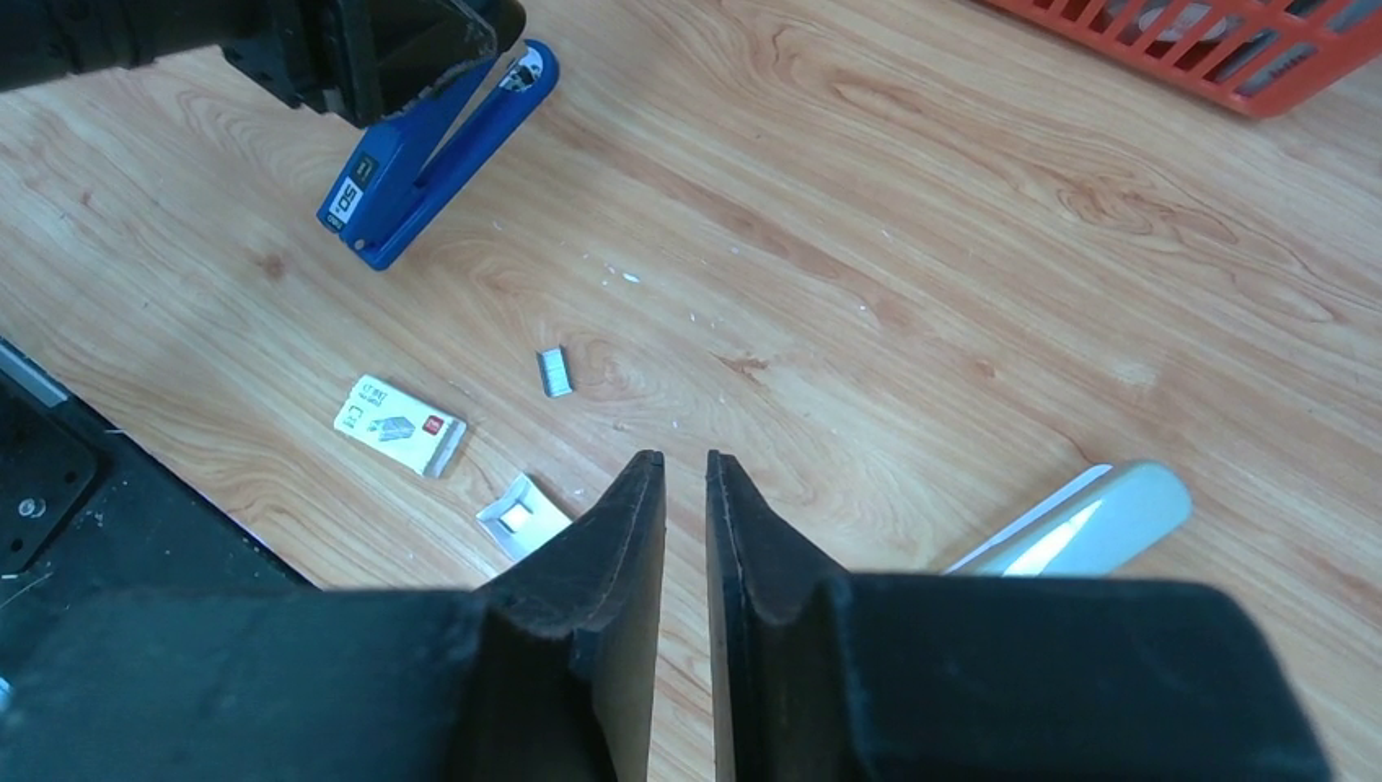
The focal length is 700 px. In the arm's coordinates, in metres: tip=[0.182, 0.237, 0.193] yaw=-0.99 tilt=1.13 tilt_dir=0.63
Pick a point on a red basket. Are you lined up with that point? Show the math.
Red basket: at (1254, 52)
Spot straight below the gripper: (716, 520)
Error right in the image ~ 0.242 m
Error up in the image ~ 0.196 m
Image right, in the arm's axes = (cos(yaw), sin(yaw)) = (cos(-0.99), sin(-0.99)) = (0.549, -0.836)
Image up, in the arm's axes = (-sin(yaw), cos(yaw)) = (0.836, 0.549)
Move = error right * image right + error up * image up = 0.242 * (0.549, -0.836) + 0.196 * (0.836, 0.549) = (0.297, -0.095) m
Target = tip + move = (0.182, 0.237) + (0.297, -0.095) = (0.479, 0.142) m
Distance to move = sqrt(0.297**2 + (-0.095)**2) = 0.312 m
Lined up (within 0.02 m)? 0.312 >= 0.02, so no
